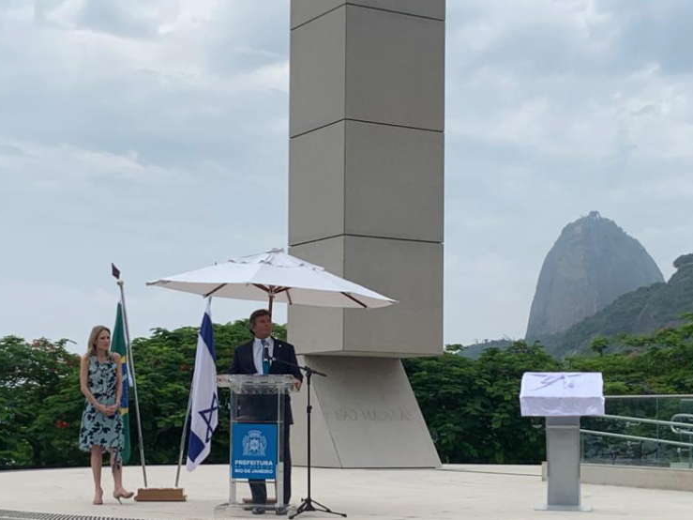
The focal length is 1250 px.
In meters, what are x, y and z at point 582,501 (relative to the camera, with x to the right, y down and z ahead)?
(2.12, 2.17, 11.35)

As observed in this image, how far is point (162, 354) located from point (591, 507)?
40.7ft

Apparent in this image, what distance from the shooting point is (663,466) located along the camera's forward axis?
13382 millimetres

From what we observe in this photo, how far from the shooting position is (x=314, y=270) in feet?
34.3

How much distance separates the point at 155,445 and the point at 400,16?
323 inches

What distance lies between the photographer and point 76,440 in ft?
65.6

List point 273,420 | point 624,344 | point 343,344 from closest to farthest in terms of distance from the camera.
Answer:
point 273,420 → point 343,344 → point 624,344

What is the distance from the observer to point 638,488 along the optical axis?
13.4 meters

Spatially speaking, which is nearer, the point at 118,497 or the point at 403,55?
the point at 118,497

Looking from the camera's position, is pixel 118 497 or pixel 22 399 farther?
pixel 22 399

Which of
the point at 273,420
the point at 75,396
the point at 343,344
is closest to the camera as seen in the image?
the point at 273,420

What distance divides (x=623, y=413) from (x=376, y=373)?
15.4 ft

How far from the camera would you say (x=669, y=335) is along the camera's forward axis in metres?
27.1

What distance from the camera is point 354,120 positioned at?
55.5ft

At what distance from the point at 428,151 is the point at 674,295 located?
3396 cm

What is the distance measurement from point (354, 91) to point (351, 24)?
3.05 feet

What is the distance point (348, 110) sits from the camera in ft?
55.4

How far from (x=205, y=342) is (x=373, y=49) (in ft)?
25.9

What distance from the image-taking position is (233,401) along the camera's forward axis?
9.68m

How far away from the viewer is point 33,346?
21310mm

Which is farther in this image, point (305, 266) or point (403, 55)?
point (403, 55)

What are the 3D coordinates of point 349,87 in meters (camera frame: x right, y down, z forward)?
(0.04, -2.32, 16.91)

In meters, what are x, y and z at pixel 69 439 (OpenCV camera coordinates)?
(-4.40, 2.86, 19.87)
